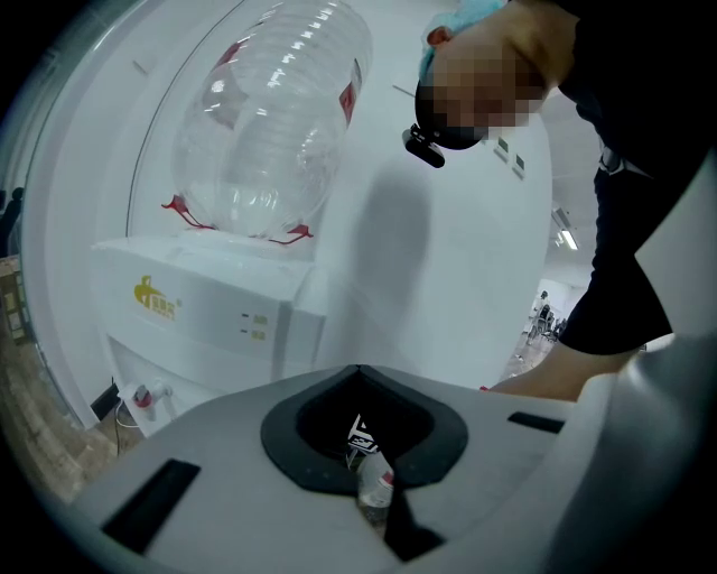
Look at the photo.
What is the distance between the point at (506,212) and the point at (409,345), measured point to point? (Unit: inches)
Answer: 23 inches
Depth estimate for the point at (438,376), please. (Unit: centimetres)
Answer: 55 centimetres
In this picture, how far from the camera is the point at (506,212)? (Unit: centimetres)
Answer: 47 centimetres
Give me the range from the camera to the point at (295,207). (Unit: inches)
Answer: 13 inches
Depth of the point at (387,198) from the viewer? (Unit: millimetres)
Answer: 381 millimetres
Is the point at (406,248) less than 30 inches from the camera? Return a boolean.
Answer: true
